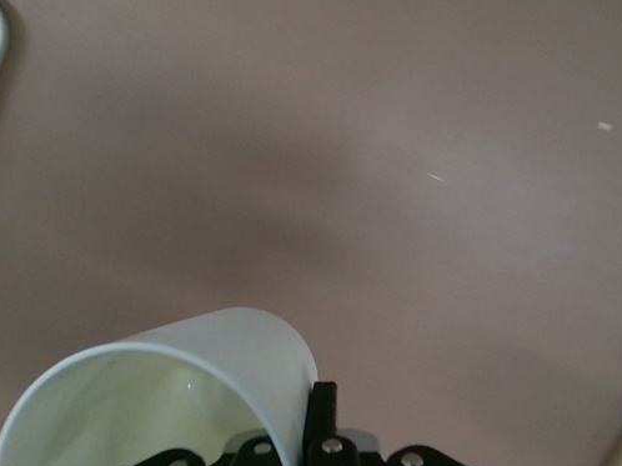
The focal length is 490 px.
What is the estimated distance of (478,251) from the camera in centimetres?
35.8

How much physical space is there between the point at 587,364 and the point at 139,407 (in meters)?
0.330

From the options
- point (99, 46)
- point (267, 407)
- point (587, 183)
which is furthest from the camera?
point (99, 46)

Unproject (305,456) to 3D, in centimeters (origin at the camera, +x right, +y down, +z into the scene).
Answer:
(-0.1, 5.7, 12.3)

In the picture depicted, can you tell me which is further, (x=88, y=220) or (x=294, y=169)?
(x=88, y=220)

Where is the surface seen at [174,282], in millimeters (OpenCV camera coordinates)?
(-107, 39, 388)

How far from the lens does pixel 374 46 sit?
34.8 centimetres

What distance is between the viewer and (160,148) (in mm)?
376

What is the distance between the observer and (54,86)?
37.9 cm

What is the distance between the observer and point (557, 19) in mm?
331

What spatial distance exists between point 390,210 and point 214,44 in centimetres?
18.0

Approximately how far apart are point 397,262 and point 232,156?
0.488ft

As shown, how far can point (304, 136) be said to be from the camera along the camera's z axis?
36.2 cm

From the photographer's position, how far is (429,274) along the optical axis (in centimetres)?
36.4

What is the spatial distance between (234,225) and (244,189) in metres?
0.029

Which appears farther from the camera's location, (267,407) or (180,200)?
(180,200)

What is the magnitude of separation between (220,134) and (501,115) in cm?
20.9

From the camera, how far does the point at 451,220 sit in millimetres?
357

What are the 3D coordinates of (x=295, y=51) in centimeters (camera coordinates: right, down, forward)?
(-1.1, -13.3, 35.5)

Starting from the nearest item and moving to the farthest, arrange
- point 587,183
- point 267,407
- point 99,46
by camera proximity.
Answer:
point 267,407, point 587,183, point 99,46

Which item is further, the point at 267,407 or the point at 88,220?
the point at 88,220

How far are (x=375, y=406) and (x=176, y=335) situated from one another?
0.284 m

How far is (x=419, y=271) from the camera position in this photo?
365mm
